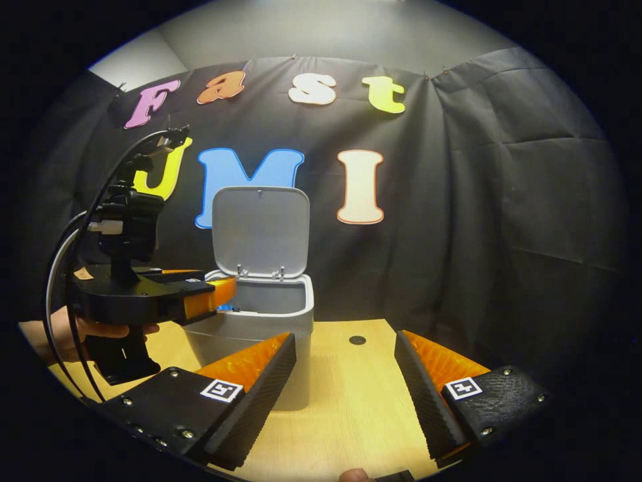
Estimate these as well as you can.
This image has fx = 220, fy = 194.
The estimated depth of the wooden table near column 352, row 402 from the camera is 13.2 inches.
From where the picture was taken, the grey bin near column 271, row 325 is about 9.6 inches away.
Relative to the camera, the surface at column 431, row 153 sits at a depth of 26.3 inches.
